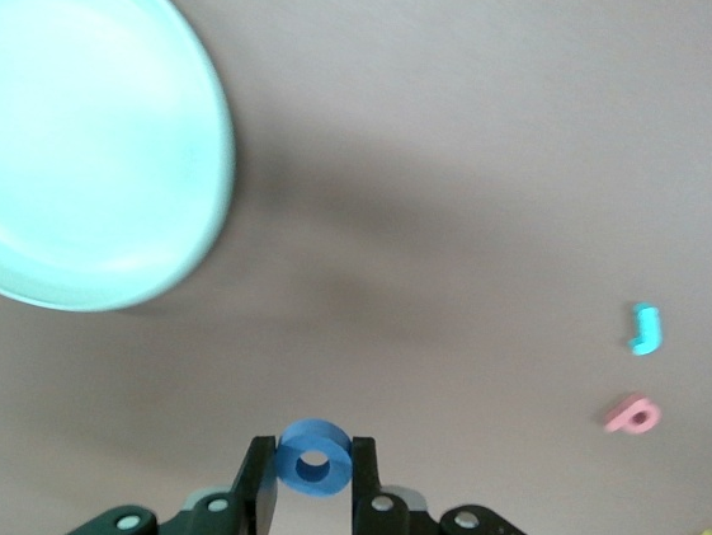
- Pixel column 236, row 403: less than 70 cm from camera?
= Yes.
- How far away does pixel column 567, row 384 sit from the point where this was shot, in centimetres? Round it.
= 33
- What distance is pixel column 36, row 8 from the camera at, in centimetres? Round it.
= 25
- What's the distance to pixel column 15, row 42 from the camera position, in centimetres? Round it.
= 26
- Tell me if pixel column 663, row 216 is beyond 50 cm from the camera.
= No.
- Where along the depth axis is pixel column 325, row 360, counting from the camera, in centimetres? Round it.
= 33
